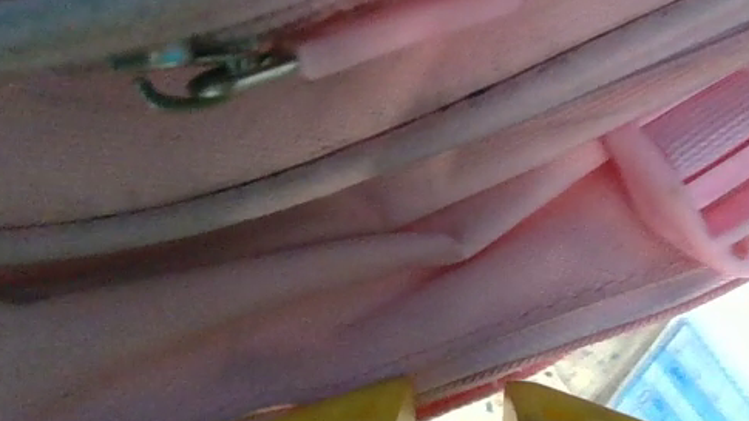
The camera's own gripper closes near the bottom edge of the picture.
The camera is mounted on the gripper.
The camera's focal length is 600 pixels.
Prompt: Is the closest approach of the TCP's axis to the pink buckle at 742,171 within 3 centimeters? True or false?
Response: False

